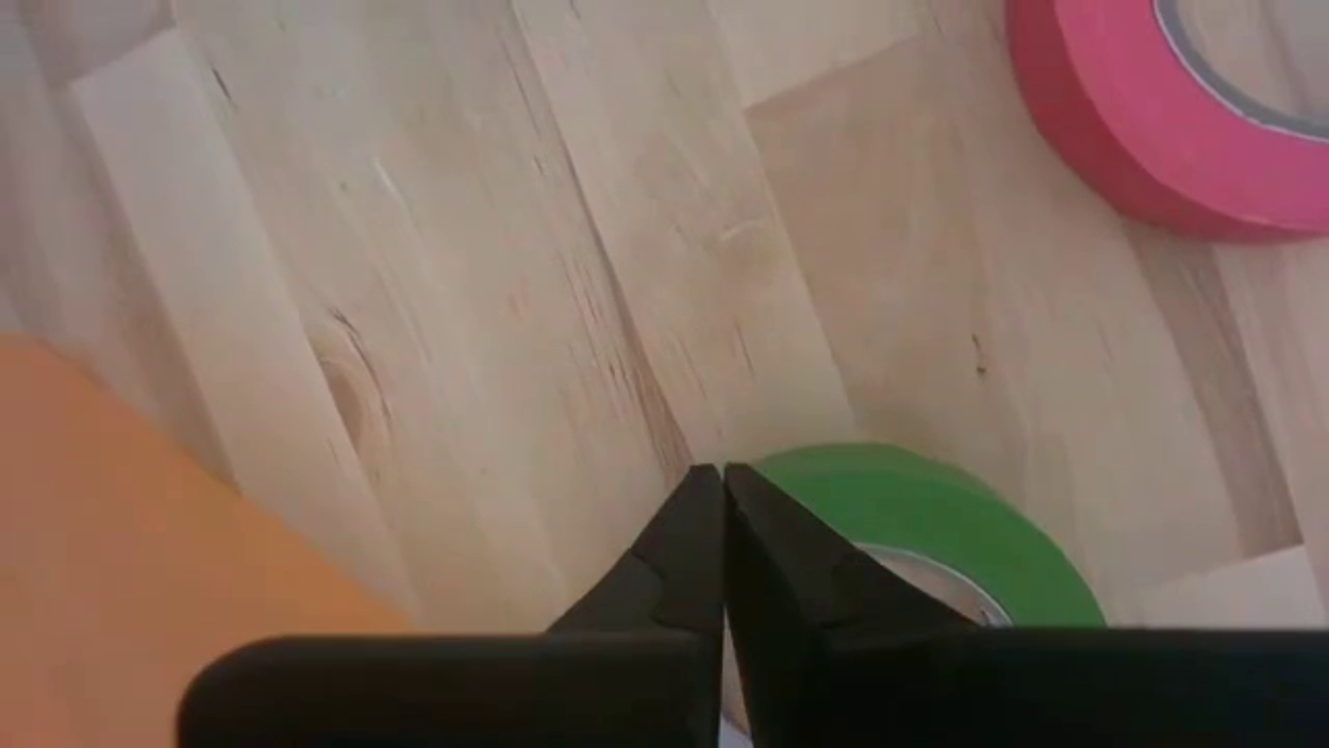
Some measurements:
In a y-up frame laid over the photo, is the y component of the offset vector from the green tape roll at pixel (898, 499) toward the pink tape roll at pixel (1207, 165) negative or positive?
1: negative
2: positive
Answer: 2
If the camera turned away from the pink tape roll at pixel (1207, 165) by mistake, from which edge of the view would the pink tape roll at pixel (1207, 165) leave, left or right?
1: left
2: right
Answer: 2
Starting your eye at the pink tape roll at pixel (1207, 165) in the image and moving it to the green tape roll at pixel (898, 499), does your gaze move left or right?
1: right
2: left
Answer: 2
